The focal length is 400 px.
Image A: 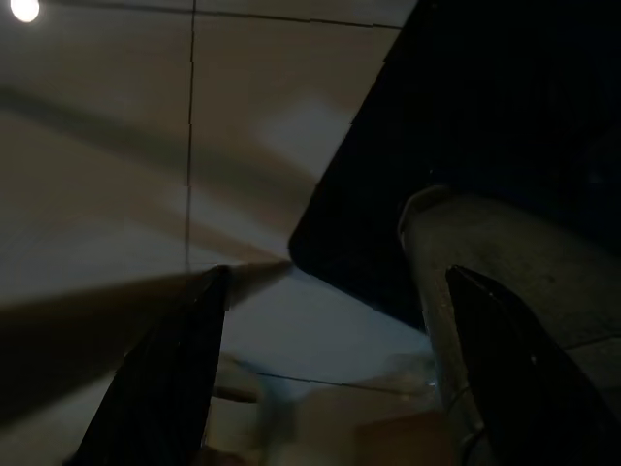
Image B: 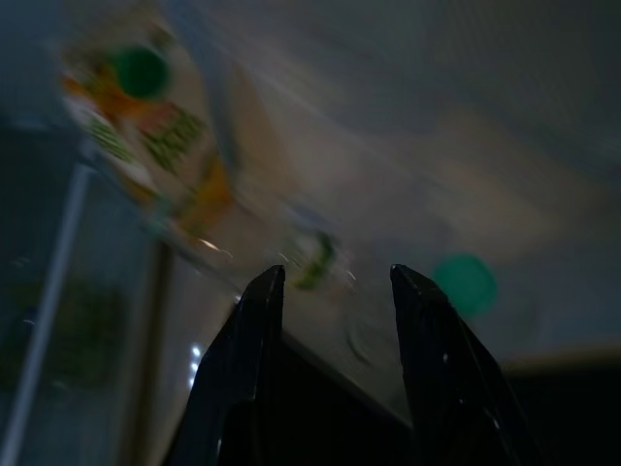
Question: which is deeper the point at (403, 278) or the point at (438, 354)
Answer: the point at (403, 278)

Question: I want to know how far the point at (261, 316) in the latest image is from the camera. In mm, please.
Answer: 82 mm

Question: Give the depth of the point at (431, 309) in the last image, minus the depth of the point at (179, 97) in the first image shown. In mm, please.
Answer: -559 mm

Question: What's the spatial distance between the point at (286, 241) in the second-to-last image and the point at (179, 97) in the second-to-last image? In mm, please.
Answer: 289 mm

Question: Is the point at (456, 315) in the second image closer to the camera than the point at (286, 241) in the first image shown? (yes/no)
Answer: yes

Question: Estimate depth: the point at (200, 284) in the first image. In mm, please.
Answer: 99 mm

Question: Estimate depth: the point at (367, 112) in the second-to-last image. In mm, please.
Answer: 619 mm

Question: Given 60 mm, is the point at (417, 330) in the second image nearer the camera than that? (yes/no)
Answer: no

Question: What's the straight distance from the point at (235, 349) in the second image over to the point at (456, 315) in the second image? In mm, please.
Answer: 46 mm

